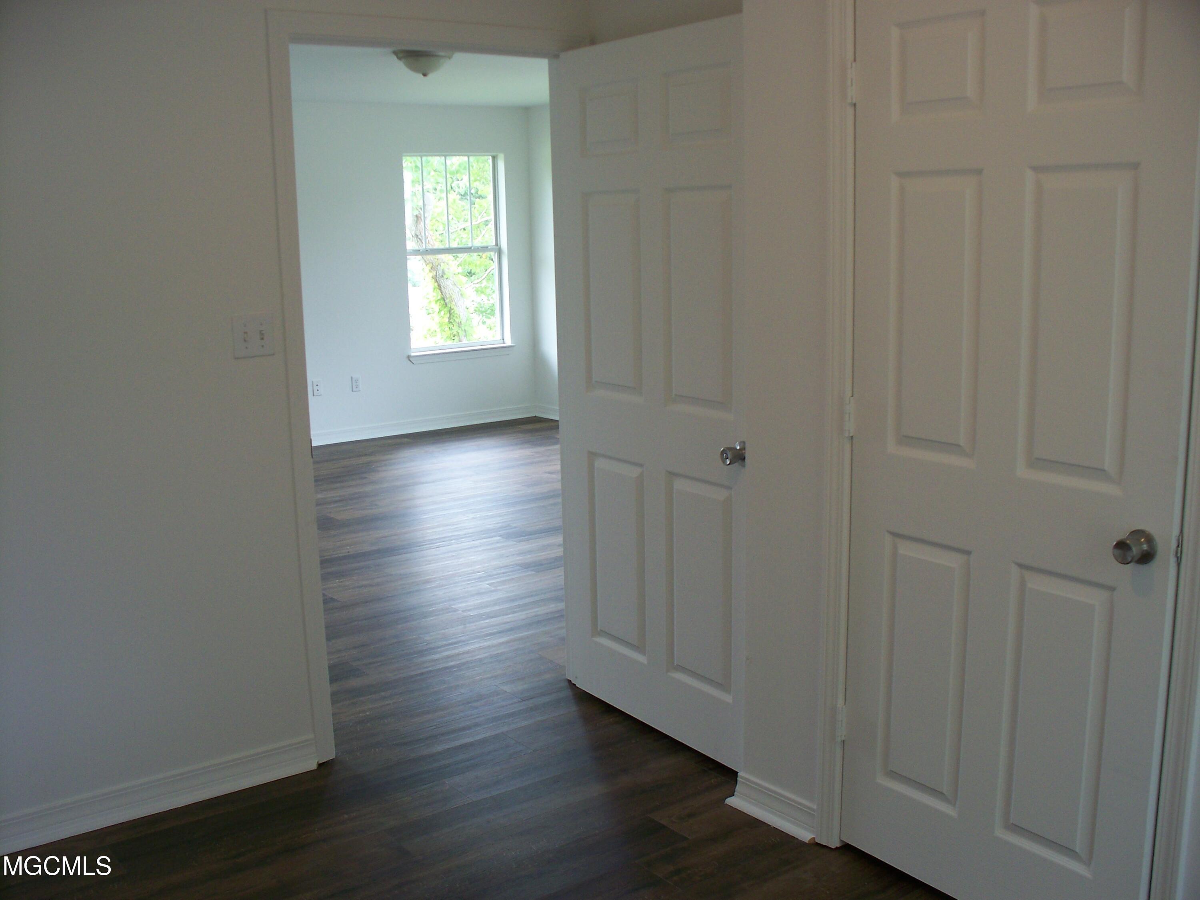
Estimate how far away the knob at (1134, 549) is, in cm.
230.7
